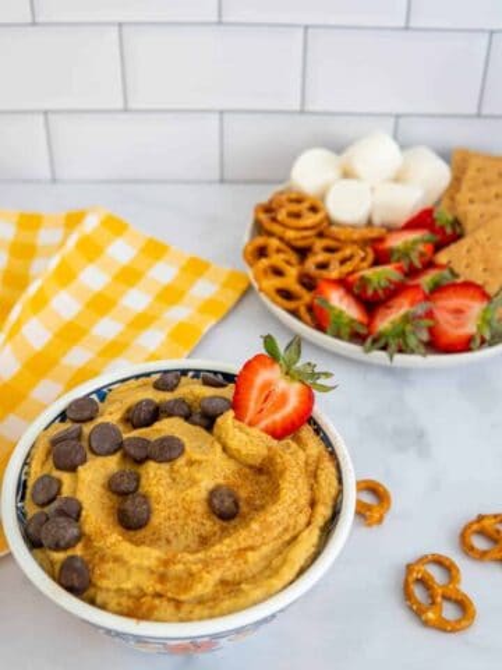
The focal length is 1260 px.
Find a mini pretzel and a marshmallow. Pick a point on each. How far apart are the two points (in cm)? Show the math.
Mini pretzel: pixel (438, 593), depth ~ 47.9 cm
Marshmallow: pixel (373, 158), depth ~ 67.2 cm
Offset across the image ~ 19.3 cm
Depth offset = 67.2 - 47.9 = 19.3 cm
Straight-line distance = sqrt(offset across the image**2 + depth offset**2) = sqrt(19.3**2 + 19.3**2) = 27.3 cm
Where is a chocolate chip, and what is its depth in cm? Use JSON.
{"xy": [134, 511], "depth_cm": 44.3}
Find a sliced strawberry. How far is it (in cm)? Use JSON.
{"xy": [276, 390], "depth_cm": 47.3}
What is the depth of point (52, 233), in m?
0.665
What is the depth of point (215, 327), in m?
0.613
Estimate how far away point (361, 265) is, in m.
0.626
